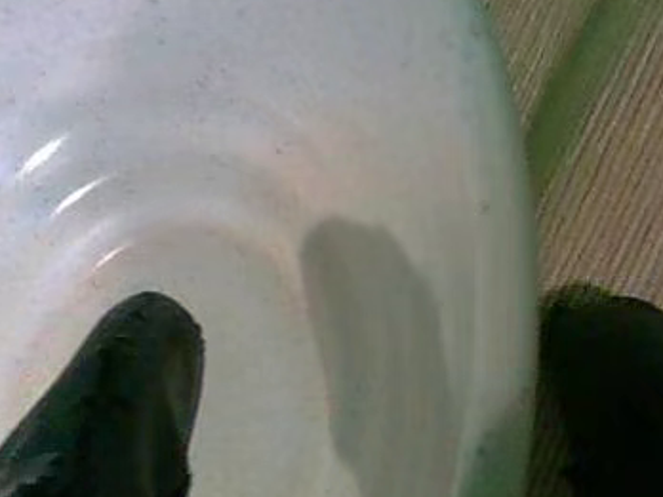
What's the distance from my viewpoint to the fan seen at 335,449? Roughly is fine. no fan in view
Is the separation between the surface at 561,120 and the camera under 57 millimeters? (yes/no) no
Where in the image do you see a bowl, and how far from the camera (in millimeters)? 56,160, 154 millimeters
